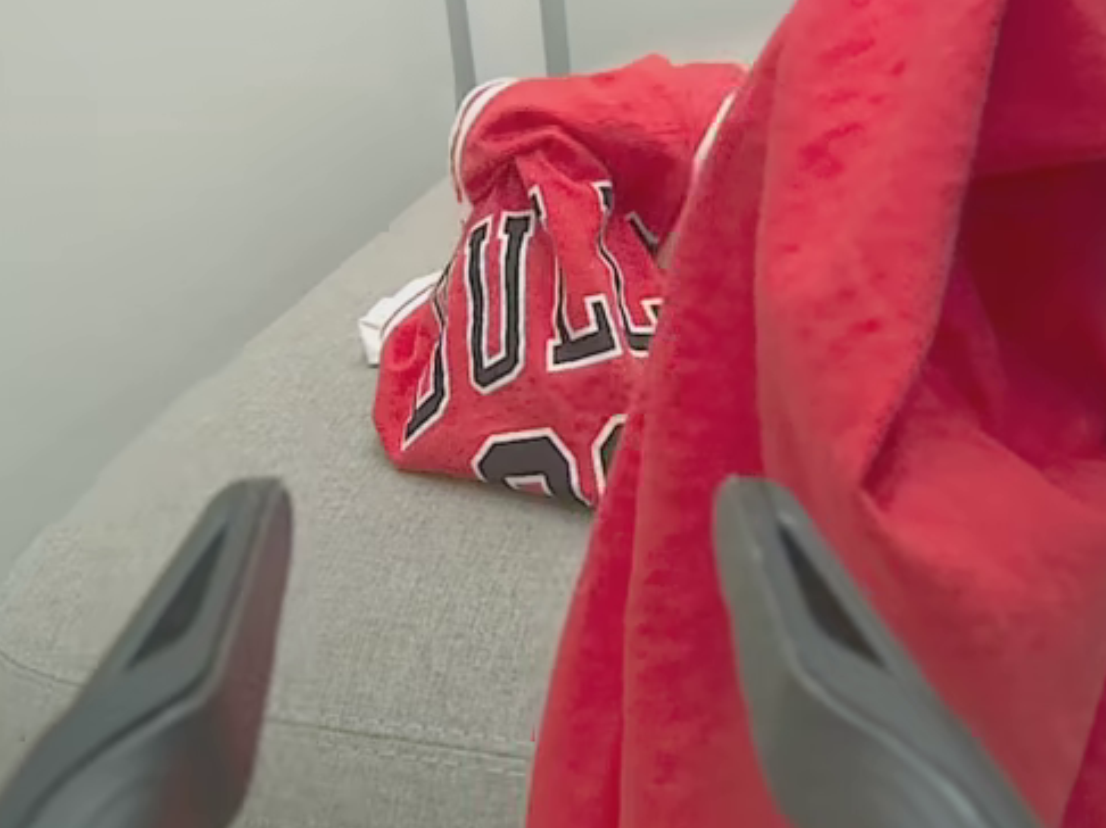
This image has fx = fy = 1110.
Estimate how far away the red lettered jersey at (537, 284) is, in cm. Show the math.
Actual size ≈ 13.9 cm
Edges: (475, 476), (606, 72)
Size in pixels = √((606 - 475)² + (476 - 72)²) = 425 px
Distance from the camera = focal length · actual size / size in pixels = 1110 · 13.9 / 425 = 36.3 cm
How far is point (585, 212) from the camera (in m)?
0.35
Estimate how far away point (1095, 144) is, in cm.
14.8
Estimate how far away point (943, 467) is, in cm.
14.7
